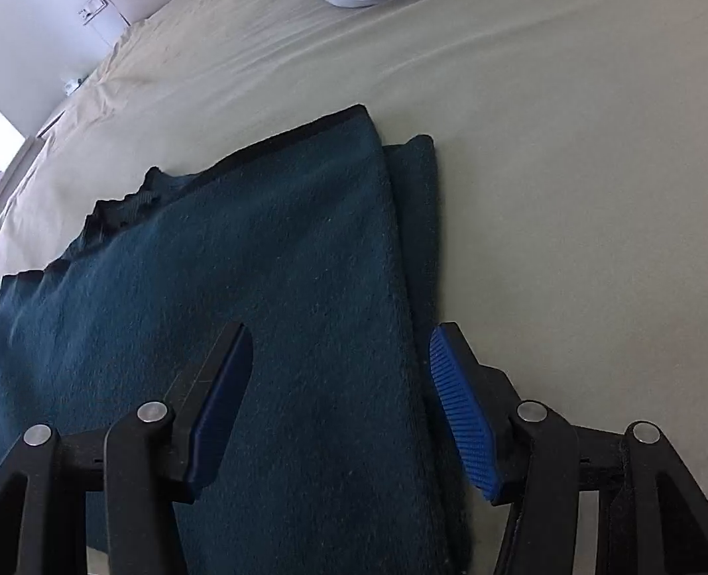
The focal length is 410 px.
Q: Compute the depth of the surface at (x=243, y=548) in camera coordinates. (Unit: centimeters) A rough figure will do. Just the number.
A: 15
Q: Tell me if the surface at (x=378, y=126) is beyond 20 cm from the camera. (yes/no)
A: yes
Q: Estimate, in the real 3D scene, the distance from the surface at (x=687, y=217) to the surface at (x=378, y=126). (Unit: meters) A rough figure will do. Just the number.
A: 0.20
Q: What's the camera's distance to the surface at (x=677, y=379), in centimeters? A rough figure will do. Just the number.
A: 12
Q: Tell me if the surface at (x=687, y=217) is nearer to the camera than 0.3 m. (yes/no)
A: yes
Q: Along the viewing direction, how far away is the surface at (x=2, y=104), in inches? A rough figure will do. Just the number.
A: 58
